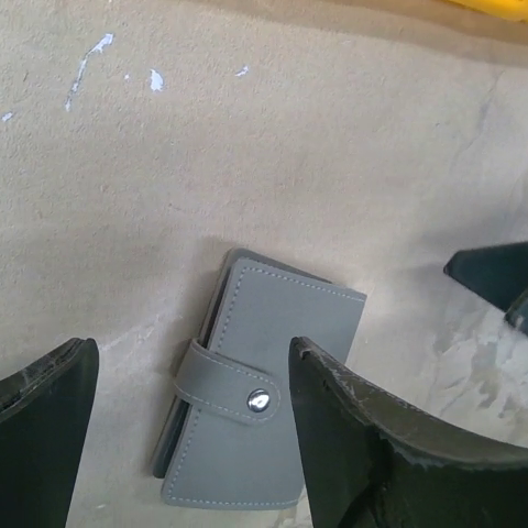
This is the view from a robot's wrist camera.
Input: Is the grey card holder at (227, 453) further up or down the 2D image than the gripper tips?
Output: down
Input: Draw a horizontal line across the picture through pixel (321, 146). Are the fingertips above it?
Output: no
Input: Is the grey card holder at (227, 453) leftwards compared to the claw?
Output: no
